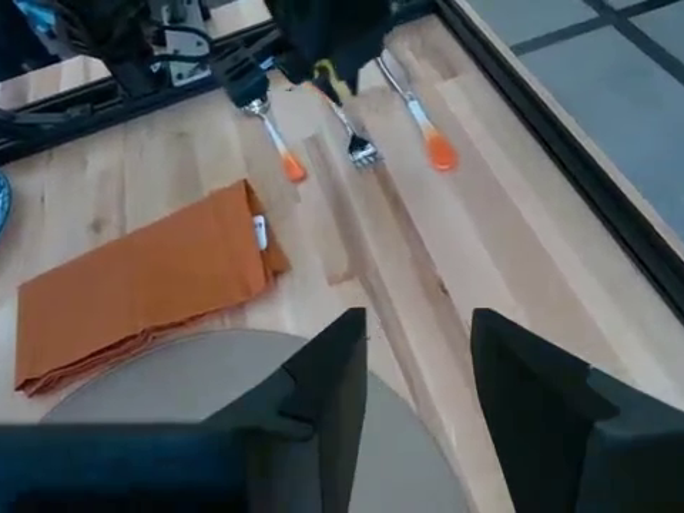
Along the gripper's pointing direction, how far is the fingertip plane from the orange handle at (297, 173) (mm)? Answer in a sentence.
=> Along the gripper's pointing direction, the orange handle at (297, 173) lies ahead of the fingertips by 365 mm.
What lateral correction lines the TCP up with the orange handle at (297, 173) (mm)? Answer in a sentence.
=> To line the gripper up with the orange handle at (297, 173), it needs to move 90 mm to the left.
